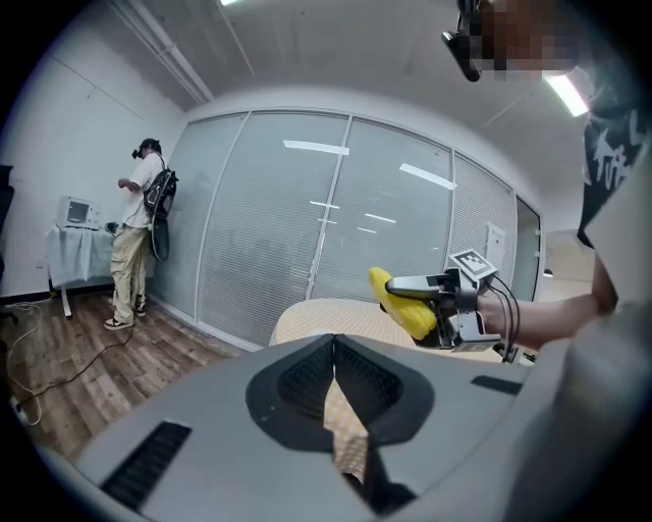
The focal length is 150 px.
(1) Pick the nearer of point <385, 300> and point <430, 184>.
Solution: Point <385, 300>.
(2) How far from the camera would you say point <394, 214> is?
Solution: 1.181m.
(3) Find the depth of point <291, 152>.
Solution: 1.195m.
